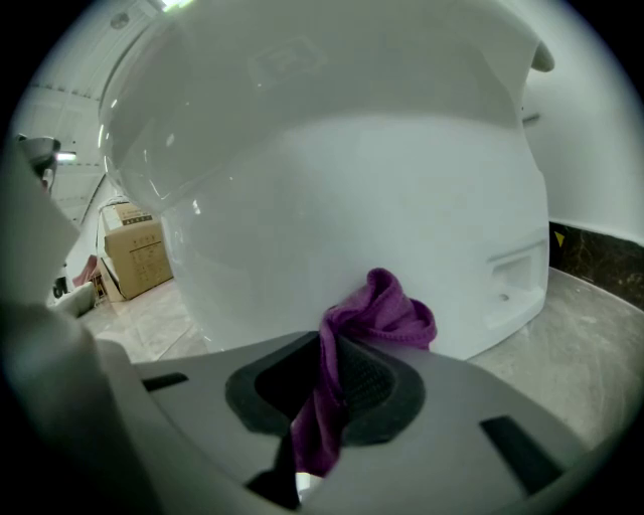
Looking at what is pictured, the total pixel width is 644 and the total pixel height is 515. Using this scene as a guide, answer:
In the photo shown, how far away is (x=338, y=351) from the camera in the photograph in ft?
0.307

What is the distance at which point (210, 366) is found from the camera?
1.83 inches

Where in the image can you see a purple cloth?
(386,307)

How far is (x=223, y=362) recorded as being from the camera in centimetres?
5.2
